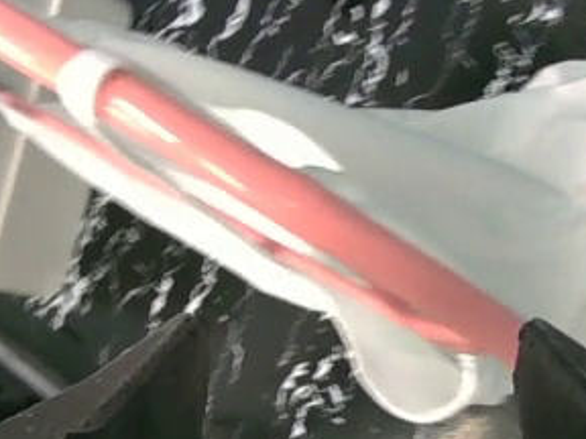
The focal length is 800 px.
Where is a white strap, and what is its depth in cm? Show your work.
Pixel: (82, 76)
Opposite edges: (71, 117), (99, 51)
Size in pixels = √((99 − 71)² + (117 − 51)²) = 72 px
Actual size ≈ 1.4 cm
Depth = focal length × actual size ÷ size in pixels = 800 × 1.4 ÷ 72 = 15.6 cm
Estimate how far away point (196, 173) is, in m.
0.16
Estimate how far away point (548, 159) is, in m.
0.46
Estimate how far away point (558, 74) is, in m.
0.49
